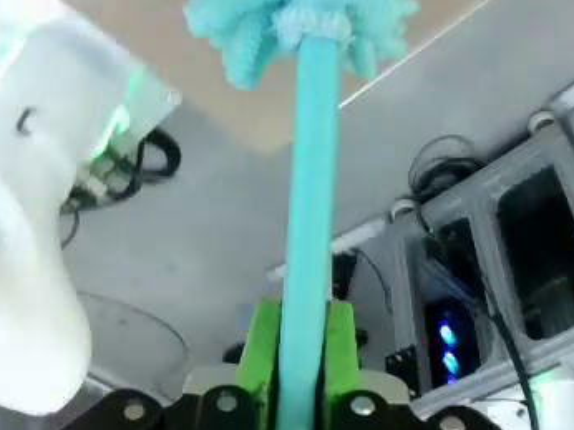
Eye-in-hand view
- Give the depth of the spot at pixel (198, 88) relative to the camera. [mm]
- Close to 511 millimeters.
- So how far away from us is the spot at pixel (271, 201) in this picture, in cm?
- Maybe 187.9 centimeters.
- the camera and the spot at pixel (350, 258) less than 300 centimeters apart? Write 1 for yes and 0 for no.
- 1
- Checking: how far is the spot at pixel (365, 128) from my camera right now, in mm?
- Estimated at 1632 millimeters.
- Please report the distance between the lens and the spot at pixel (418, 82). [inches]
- 59.6 inches.
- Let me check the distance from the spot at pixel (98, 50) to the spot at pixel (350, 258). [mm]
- roughly 1417 millimeters
